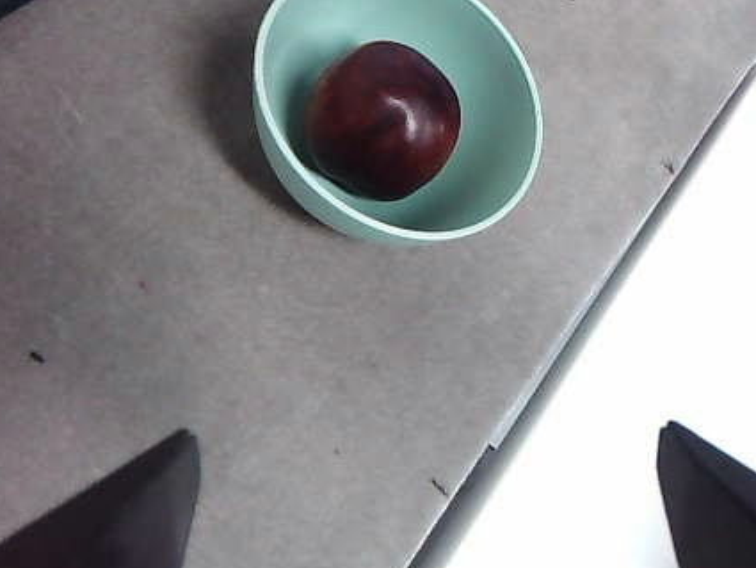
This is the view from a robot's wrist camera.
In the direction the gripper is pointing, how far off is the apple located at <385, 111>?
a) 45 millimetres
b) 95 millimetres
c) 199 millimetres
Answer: c
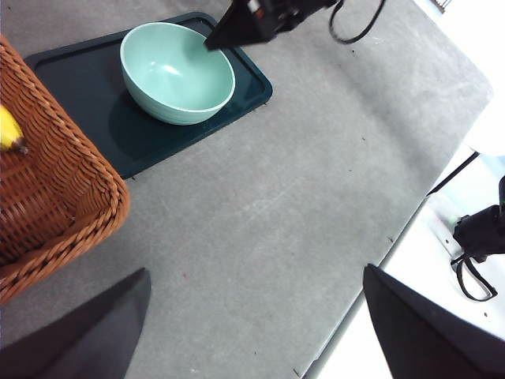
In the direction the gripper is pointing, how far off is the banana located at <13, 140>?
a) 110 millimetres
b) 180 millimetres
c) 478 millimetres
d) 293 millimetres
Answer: b
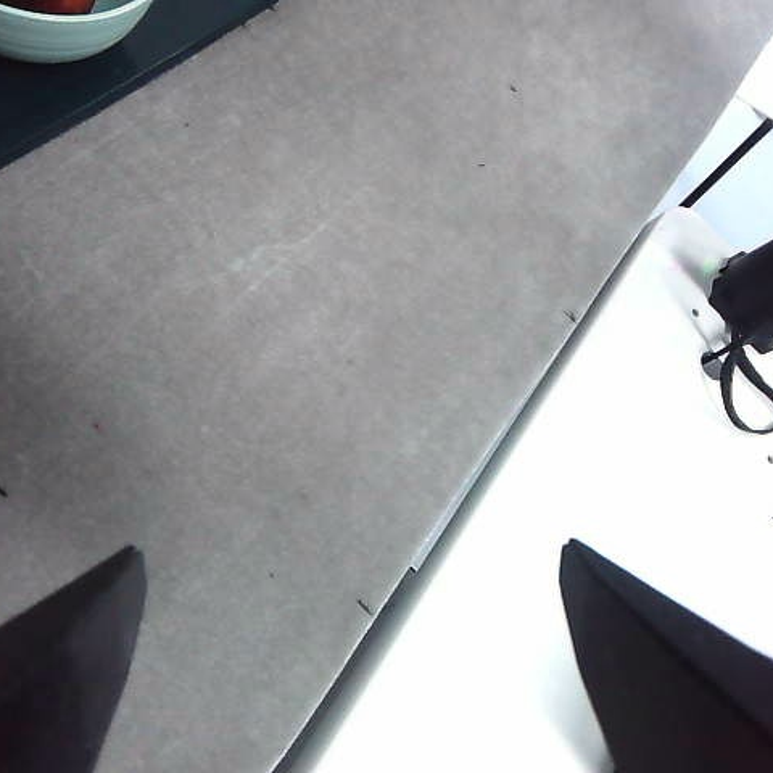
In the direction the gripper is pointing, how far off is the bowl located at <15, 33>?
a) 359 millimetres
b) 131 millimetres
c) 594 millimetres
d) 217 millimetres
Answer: d
